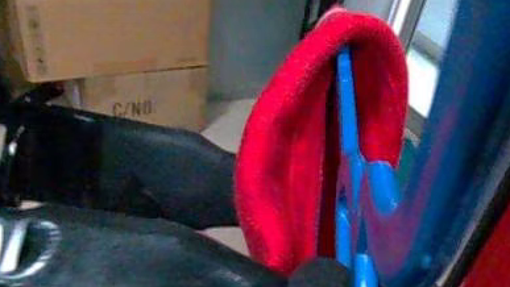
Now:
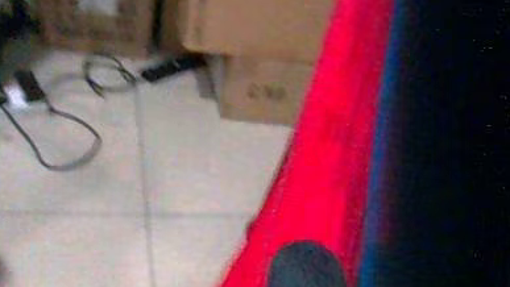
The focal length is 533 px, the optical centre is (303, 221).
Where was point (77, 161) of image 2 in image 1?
out of view
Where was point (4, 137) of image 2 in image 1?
out of view
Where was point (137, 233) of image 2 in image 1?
out of view
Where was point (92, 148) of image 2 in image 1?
out of view
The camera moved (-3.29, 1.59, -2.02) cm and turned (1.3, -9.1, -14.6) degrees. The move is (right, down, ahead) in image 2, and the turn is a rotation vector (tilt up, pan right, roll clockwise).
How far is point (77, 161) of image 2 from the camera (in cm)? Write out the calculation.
Match in image 1: out of view, so can't triangulate
Depth ≈ 110.8 cm
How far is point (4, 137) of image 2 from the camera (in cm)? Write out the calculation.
Match in image 1: out of view, so can't triangulate
Depth ≈ 109.5 cm
